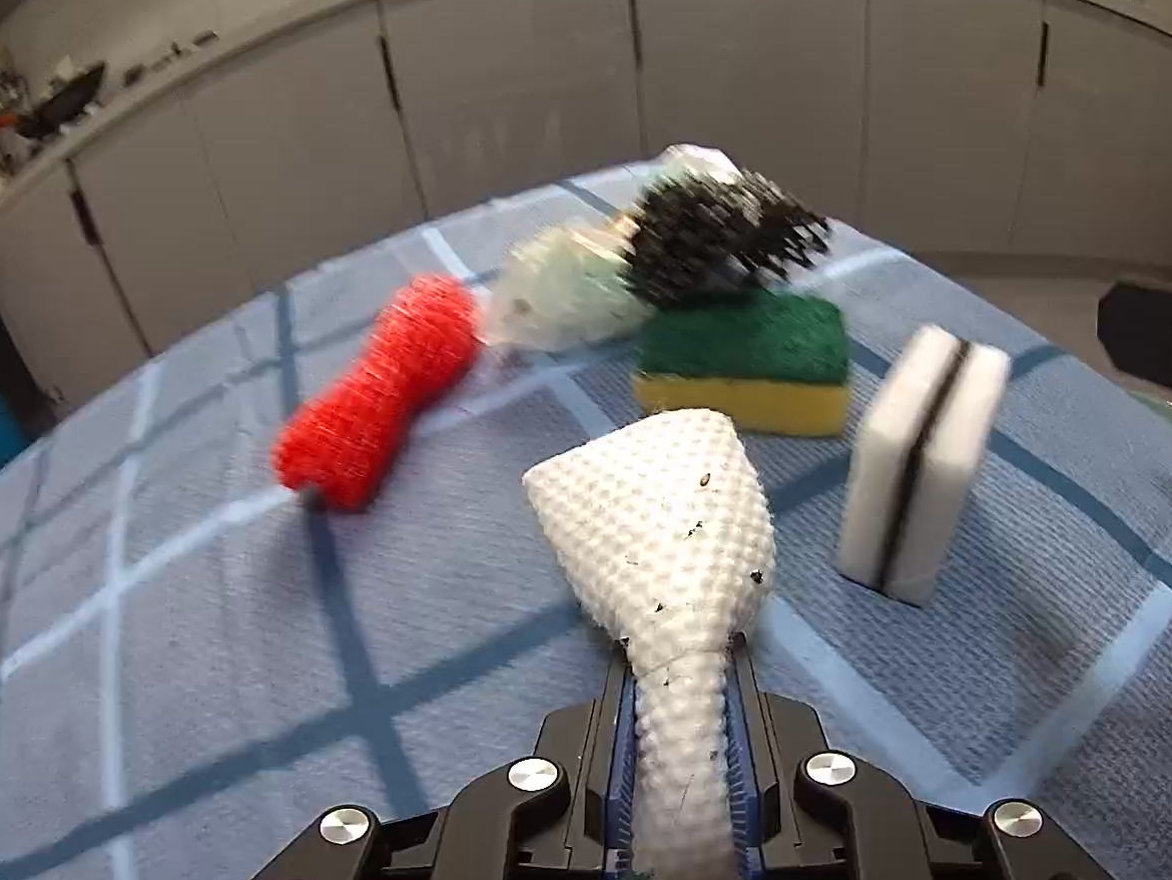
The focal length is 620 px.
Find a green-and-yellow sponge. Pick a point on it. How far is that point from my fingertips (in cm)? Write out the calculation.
Where the fingertips would meet: at (670, 661), depth ≈ 13.1 cm
Green-and-yellow sponge: at (764, 361), depth ≈ 18.9 cm
Ahead = object depth − fingertip depth = 18.9 − 13.1 = 5.8 cm
Right of the fingertips ≈ 2.9 cm
Down from the fingertips ≈ -7.8 cm
Distance = √(ahead² + right² + down²) = √(5.8² + 2.9² + (-7.8)²) = 10.1 cm
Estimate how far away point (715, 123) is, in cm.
96.9
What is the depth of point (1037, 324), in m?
1.123
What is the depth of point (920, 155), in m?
1.034
